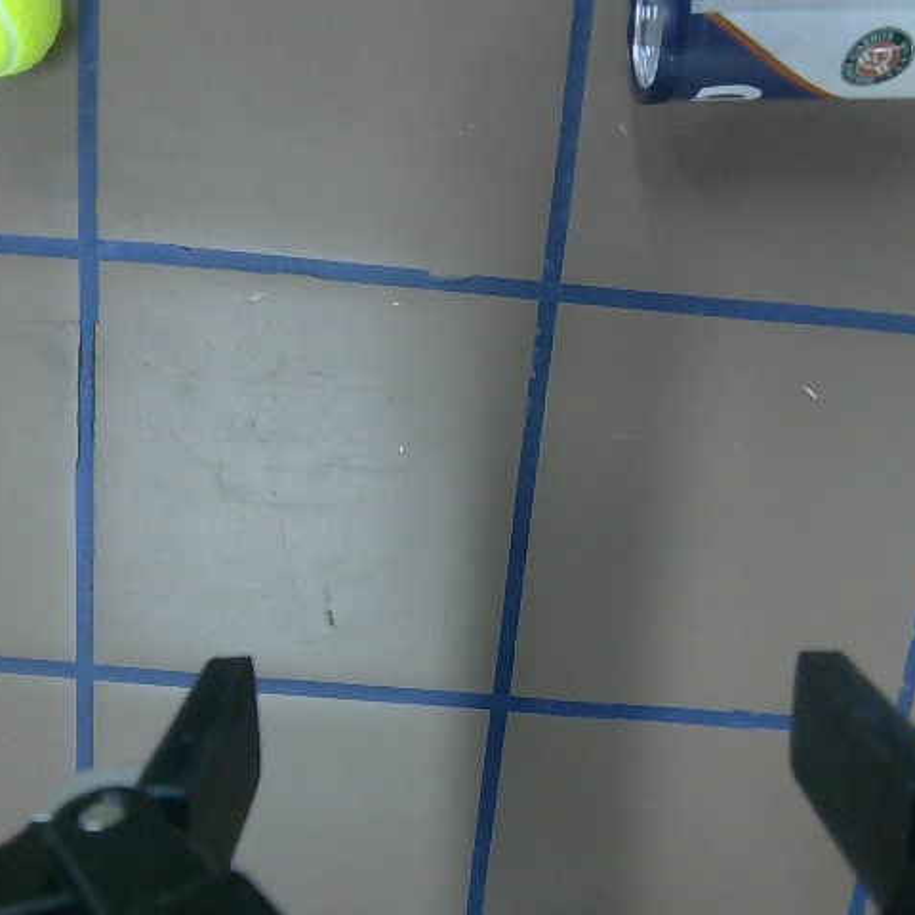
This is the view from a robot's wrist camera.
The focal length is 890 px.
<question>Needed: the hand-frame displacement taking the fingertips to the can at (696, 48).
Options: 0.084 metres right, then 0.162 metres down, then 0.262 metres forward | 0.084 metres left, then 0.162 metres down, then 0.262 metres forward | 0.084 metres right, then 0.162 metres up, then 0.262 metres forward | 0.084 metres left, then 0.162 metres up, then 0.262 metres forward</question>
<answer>0.084 metres right, then 0.162 metres up, then 0.262 metres forward</answer>
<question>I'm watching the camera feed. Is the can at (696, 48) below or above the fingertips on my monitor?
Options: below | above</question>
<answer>above</answer>
